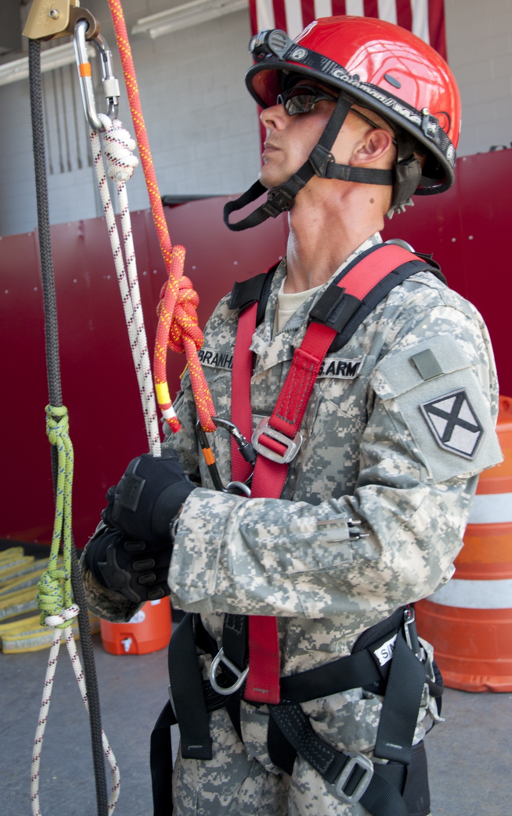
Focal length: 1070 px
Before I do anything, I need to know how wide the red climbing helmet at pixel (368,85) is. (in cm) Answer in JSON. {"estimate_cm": 20.2}
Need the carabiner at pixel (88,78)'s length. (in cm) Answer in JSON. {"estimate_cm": 12.0}
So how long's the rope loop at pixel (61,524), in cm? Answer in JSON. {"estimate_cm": 24.4}
